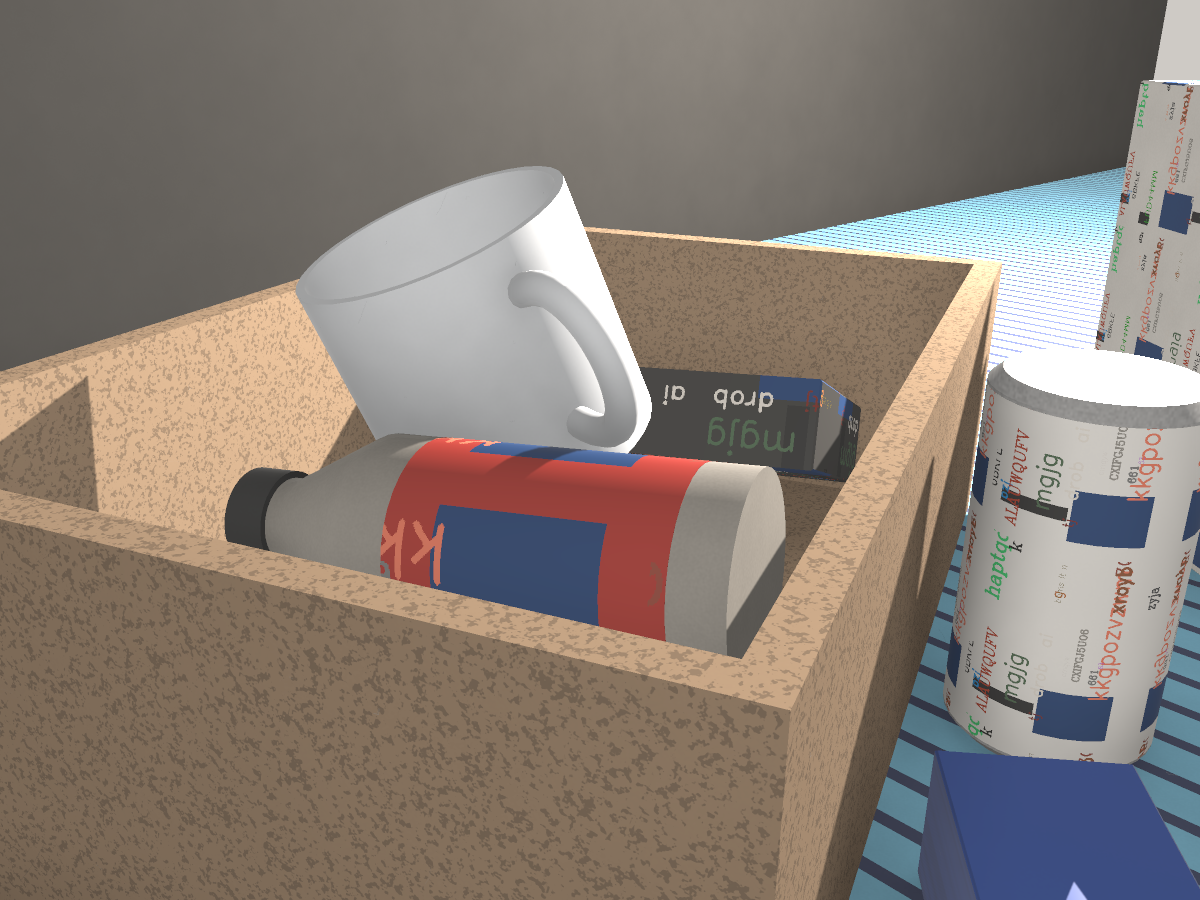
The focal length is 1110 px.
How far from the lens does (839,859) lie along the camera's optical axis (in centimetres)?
26.2

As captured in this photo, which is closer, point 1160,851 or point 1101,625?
point 1160,851

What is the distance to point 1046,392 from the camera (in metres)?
0.314

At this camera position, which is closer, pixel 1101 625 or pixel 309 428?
pixel 1101 625

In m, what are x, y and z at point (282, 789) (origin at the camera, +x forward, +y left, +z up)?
(0.226, 0.065, -0.069)

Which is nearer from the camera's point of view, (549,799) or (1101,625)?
(549,799)

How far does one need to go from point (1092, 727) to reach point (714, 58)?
2.826 feet

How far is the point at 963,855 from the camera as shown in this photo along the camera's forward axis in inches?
10.05

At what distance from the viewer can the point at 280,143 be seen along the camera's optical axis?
2.529 feet

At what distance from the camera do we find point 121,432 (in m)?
0.363

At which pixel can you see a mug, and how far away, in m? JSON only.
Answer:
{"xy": [480, 320], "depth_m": 0.314}

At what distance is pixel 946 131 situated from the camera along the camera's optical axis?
4.610ft

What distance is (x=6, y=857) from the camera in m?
0.278

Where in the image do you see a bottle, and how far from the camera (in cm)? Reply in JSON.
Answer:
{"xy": [540, 531], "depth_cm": 27.2}

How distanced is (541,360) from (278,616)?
0.449ft

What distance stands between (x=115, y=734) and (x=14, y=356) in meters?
0.524

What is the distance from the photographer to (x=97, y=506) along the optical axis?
1.176 ft

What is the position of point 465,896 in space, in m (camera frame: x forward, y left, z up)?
(0.215, 0.026, -0.087)

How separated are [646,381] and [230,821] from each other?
0.259m
